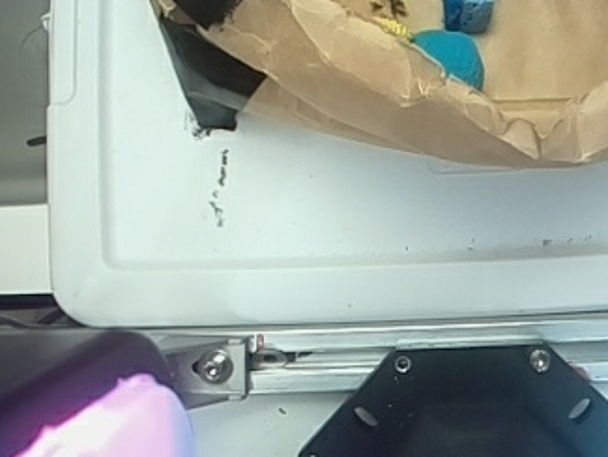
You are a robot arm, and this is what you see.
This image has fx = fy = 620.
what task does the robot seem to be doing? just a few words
maybe picking items from a paper bag

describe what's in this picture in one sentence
a crumpled brown paper bag or sheet with a few colourful things in it, including a round teal one, sits on a white plastic tray or lid, with a metal rail and black bracket below and something glowing pink in the bottom left corner.

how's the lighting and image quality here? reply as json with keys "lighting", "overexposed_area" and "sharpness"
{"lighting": "bright", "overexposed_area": "bottom left", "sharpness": "a bit soft"}

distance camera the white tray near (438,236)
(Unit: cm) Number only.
27.7

